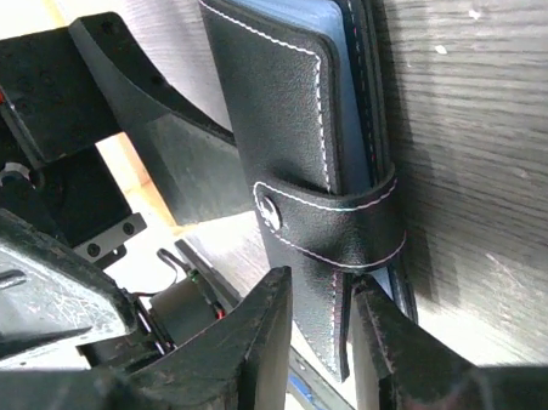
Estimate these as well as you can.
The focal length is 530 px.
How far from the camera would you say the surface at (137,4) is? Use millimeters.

280

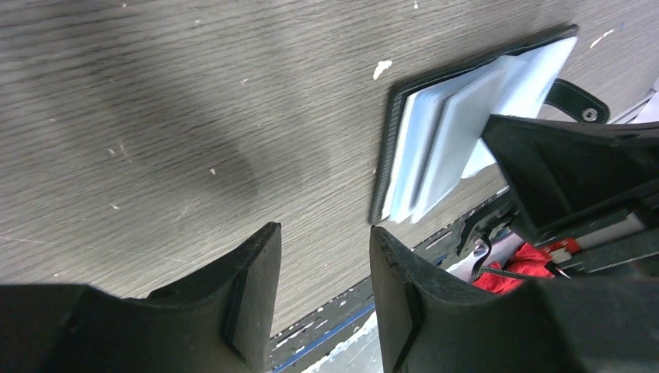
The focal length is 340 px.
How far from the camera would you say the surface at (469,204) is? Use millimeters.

327

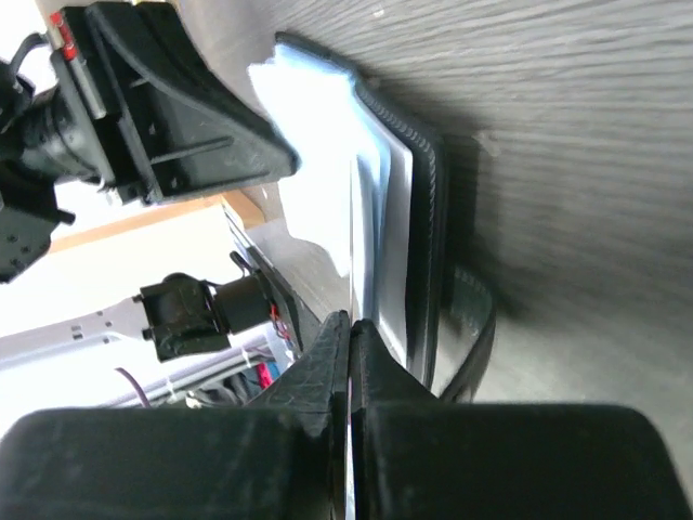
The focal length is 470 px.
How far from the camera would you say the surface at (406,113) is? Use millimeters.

144

